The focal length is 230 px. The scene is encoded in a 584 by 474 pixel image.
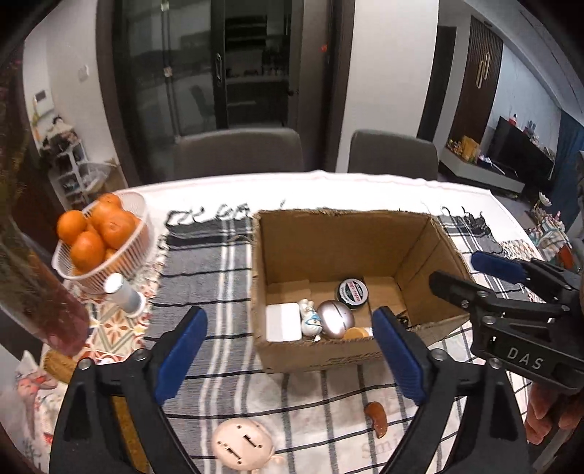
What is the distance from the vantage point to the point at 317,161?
168.2cm

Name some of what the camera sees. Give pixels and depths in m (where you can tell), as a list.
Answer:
- box [350,356]: 0.197 m
- pink face toy [243,443]

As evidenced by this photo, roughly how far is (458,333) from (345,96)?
4.399 ft

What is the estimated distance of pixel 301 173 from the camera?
60.4 cm

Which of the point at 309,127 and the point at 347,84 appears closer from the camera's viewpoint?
the point at 347,84

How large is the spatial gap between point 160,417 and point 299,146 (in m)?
0.632

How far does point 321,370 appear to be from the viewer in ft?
0.876

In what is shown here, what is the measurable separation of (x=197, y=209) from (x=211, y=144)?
0.211 metres

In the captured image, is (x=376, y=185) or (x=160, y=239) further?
(x=376, y=185)

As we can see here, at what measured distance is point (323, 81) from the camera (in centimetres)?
119.7

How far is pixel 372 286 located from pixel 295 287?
12.6cm

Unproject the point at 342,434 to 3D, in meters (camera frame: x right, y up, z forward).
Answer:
(0.068, -0.236, 0.205)

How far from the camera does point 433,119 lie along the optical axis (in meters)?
2.180

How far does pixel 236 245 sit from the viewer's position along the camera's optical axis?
16.21 inches

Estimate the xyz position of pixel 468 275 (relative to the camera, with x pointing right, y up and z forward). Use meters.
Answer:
(0.201, -0.031, 0.191)

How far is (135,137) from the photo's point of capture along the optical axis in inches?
47.39

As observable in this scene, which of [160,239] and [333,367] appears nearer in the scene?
[333,367]

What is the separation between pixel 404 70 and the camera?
0.938 meters
